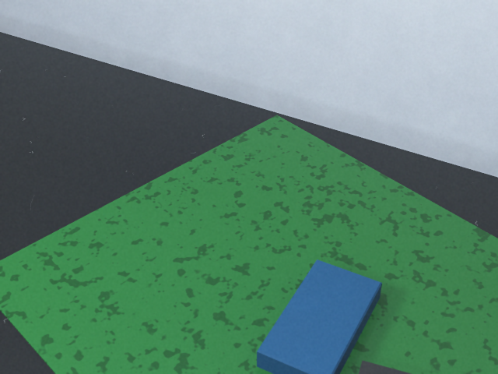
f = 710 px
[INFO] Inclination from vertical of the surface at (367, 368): 90°
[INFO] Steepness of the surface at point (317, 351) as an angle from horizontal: 0°
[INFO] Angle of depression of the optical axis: 38°
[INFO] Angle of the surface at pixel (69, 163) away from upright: 90°
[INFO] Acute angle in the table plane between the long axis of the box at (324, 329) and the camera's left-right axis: 62°
